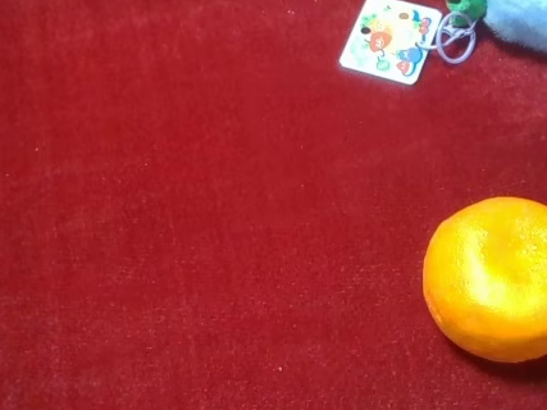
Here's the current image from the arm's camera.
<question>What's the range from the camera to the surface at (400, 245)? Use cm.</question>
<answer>40.9 centimeters.</answer>
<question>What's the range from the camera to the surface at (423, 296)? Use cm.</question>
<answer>39.3 centimeters.</answer>
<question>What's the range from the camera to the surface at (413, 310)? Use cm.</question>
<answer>38.9 centimeters.</answer>
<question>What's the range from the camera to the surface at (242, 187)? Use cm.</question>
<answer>42.7 centimeters.</answer>
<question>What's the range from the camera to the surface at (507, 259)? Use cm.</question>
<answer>34.3 centimeters.</answer>
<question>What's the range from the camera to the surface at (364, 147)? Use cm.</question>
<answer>44.0 centimeters.</answer>
